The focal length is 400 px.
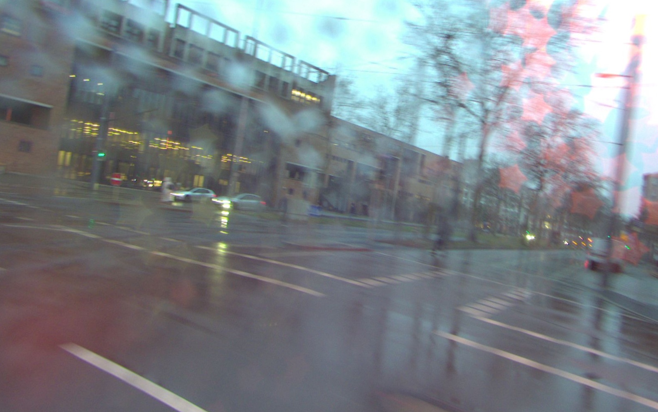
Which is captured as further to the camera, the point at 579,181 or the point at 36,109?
the point at 579,181

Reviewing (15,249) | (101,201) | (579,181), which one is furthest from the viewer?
(579,181)

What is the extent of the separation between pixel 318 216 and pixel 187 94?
34.9 metres

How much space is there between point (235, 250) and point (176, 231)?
378 centimetres

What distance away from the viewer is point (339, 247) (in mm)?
14104

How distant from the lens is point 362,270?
10374mm

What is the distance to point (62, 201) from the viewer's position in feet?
61.6

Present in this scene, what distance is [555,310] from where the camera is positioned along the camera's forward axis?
30.0 ft

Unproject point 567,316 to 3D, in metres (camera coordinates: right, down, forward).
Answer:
(5.22, 2.33, 8.55)

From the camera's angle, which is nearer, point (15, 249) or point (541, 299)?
point (15, 249)

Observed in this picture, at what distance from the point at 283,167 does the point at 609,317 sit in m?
48.3

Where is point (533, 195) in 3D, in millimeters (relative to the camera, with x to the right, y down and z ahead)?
(23778, -1149, 45578)

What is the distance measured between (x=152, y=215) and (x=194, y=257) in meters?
10.00

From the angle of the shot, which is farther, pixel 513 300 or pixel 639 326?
pixel 639 326

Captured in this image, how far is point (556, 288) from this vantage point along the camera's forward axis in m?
13.3

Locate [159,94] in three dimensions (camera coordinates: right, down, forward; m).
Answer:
(-17.06, -10.88, 42.12)

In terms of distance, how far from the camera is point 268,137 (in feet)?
88.8

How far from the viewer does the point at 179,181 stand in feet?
143

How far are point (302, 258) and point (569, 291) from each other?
29.9 ft

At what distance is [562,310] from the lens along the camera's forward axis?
365 inches

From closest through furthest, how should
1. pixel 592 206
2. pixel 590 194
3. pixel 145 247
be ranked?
1. pixel 145 247
2. pixel 590 194
3. pixel 592 206

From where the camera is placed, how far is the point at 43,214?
1298 centimetres

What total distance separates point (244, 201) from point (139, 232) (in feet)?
61.5
